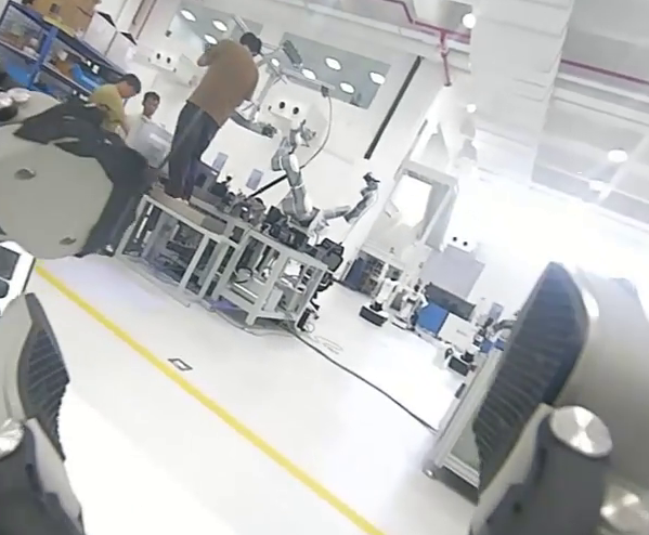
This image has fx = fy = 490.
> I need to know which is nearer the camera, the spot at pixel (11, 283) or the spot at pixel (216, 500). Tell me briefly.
Going with the spot at pixel (11, 283).
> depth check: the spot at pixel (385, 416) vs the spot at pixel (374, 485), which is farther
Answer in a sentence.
That would be the spot at pixel (385, 416).
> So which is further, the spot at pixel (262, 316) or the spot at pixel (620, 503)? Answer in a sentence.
That would be the spot at pixel (262, 316).
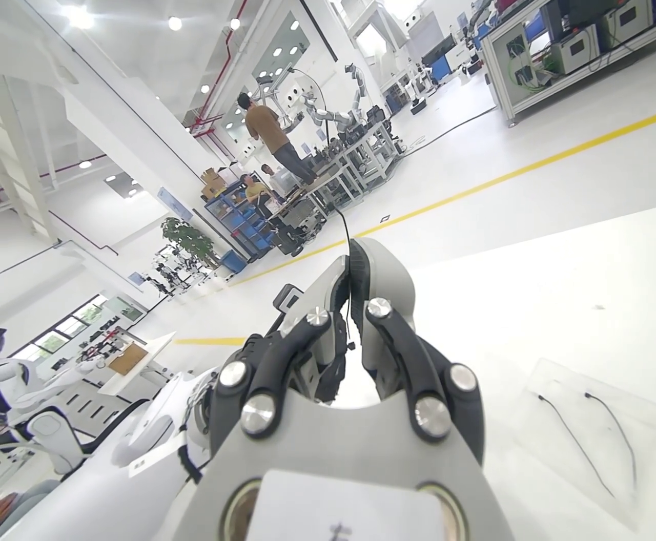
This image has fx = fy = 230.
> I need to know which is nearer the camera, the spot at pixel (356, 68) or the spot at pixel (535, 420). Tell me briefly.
Going with the spot at pixel (535, 420).
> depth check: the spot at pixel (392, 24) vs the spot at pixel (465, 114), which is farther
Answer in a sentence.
That would be the spot at pixel (392, 24).
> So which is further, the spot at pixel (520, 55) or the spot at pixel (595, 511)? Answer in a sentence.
That would be the spot at pixel (520, 55).
